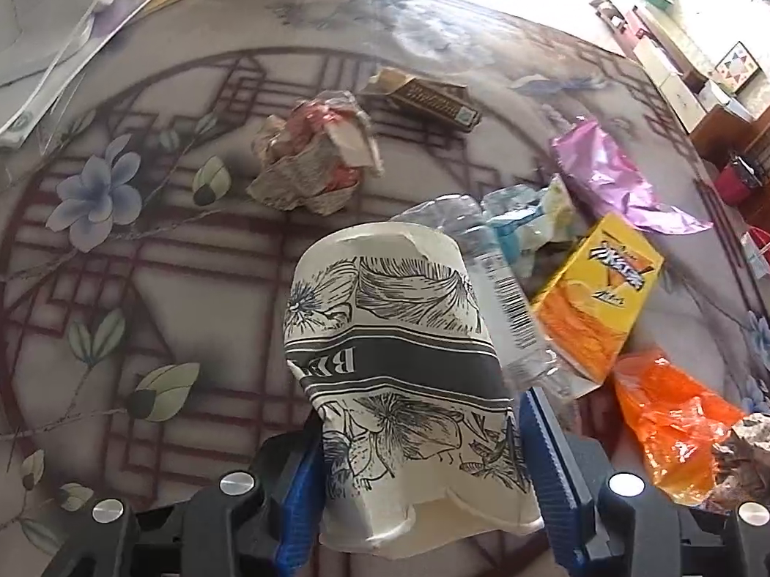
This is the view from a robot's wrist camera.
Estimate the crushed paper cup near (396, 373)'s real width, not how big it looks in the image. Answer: Roughly 4.5 cm
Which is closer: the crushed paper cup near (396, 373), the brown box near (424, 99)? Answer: The crushed paper cup
